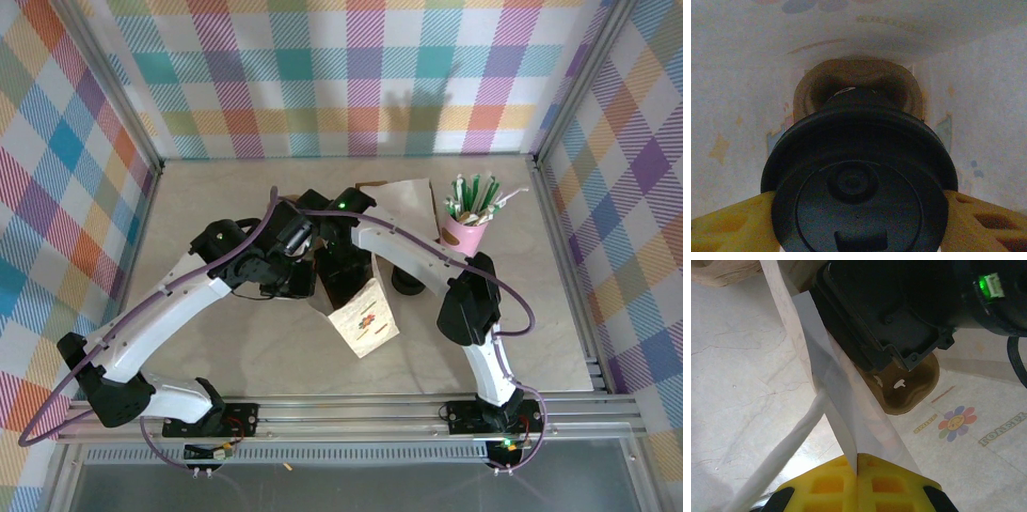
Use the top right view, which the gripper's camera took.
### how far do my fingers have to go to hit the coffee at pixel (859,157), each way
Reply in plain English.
The coffee at pixel (859,157) is 0.1 cm left, 3.2 cm up and 1.0 cm back.

